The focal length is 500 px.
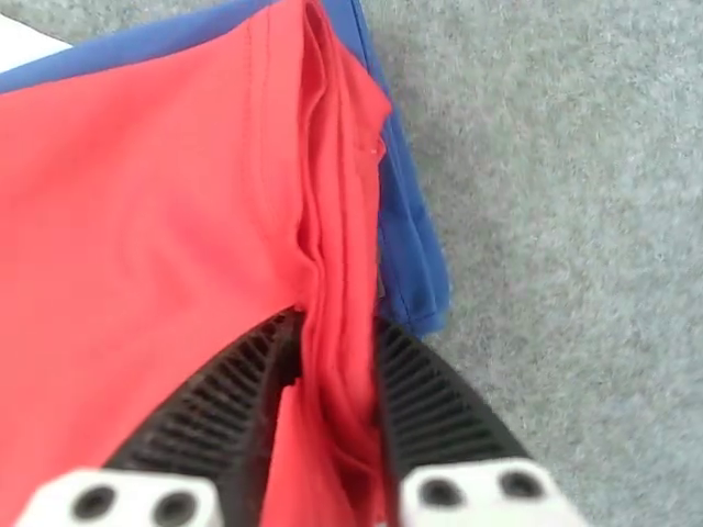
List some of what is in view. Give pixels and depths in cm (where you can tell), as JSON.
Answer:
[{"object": "blue shirt", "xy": [409, 235], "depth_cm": 18.5}, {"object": "red shirt", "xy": [166, 220]}]

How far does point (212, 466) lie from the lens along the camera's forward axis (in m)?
0.081

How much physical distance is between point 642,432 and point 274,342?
0.213 m

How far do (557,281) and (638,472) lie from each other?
10.3cm

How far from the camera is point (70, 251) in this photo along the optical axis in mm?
175

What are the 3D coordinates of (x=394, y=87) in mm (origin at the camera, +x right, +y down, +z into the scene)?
(22, -75, 221)

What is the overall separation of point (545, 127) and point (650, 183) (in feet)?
0.192

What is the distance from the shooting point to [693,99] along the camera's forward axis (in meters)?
0.238

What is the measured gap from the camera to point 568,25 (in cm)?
22.9

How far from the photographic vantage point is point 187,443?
86 millimetres

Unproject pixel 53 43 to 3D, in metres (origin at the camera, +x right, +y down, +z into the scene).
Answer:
(-0.117, -0.085, 0.200)

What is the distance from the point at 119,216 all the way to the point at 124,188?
0.033 ft

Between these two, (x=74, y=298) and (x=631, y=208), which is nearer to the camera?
(x=74, y=298)

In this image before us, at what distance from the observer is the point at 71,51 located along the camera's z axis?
175mm

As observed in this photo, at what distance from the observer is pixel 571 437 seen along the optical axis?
0.238 m

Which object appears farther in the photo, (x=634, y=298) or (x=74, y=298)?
(x=634, y=298)

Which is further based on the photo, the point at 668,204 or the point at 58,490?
the point at 668,204

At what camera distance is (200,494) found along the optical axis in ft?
0.237
